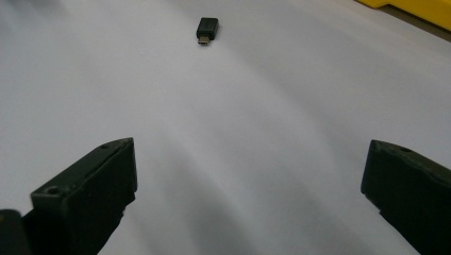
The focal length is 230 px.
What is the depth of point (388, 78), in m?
0.157
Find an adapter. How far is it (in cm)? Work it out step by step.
Location: (206, 29)
Opposite edges: (198, 28), (216, 33)
Span in pixels = √((216 - 198)² + (33 - 28)²) = 19 px
Actual span ≈ 1.5 cm
Distance from the camera = focal length · actual span / span in pixels = 230 · 1.5 / 19 = 18.2 cm
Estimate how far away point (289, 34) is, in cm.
18.4
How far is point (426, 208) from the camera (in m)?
0.065
